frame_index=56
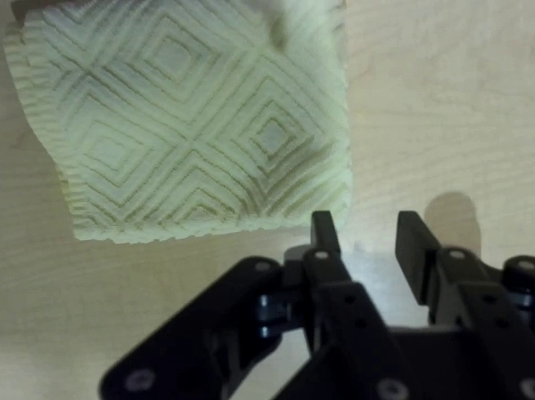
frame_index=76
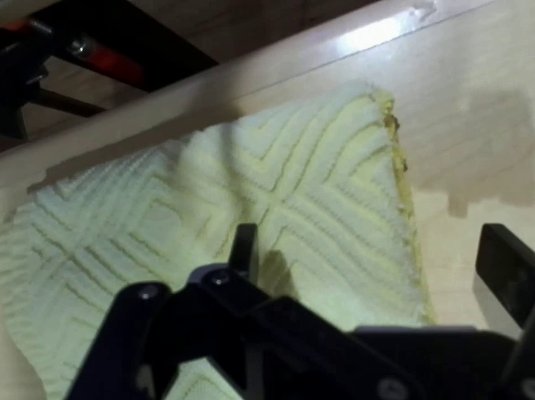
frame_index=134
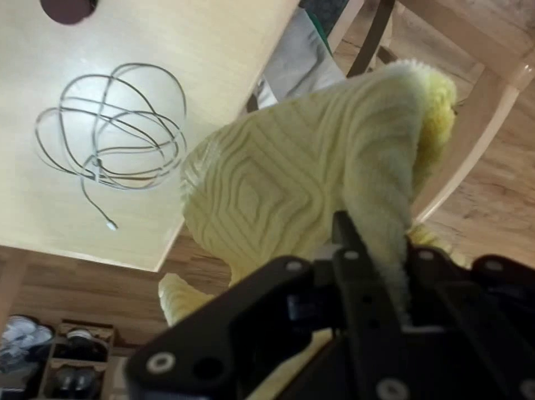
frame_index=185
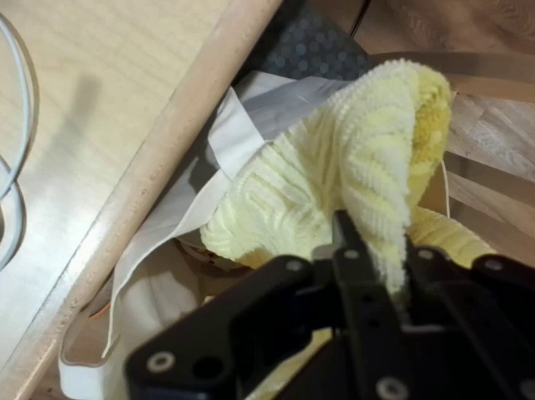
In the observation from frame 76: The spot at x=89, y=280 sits 20.3 centimetres from the camera.
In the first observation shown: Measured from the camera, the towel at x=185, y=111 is 27.2 centimetres away.
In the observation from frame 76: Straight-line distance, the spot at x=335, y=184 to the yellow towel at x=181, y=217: 7.3 centimetres.
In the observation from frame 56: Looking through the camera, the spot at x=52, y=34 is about 26.2 centimetres away.
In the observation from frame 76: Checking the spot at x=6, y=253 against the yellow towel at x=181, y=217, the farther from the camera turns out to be the spot at x=6, y=253.
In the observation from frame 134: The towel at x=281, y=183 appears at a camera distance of 18.0 centimetres.
